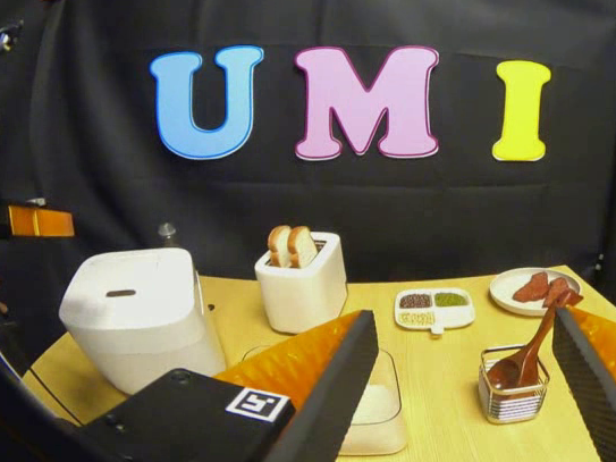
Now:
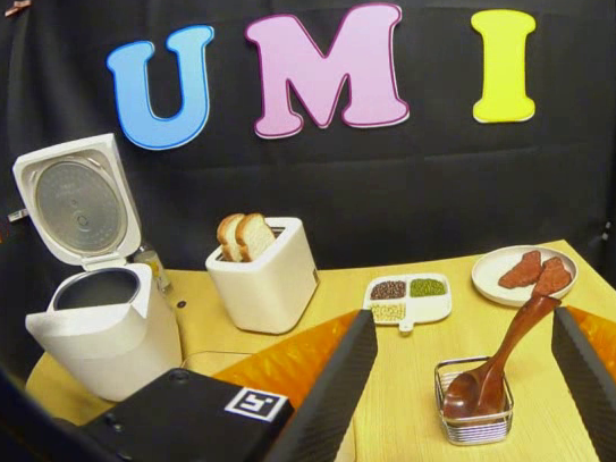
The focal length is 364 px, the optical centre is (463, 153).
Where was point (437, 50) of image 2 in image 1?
[466, 93]
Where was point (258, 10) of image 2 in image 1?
[307, 39]
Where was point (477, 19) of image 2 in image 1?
[501, 68]
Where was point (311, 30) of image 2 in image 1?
[356, 64]
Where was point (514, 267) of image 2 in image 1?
[525, 284]
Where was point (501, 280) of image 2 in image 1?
[516, 295]
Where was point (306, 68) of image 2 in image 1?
[349, 99]
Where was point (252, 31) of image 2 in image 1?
[301, 58]
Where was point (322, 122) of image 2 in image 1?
[360, 149]
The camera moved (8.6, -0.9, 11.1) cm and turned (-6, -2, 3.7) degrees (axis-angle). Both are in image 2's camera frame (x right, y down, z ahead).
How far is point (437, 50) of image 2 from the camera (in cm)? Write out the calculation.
In image 1: (466, 93)
Lens distortion: too large to triangulate
Depth ≈ 82.5 cm
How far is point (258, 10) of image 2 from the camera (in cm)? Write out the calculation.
In image 1: (307, 39)
Lens distortion: too large to triangulate
Depth ≈ 67.3 cm
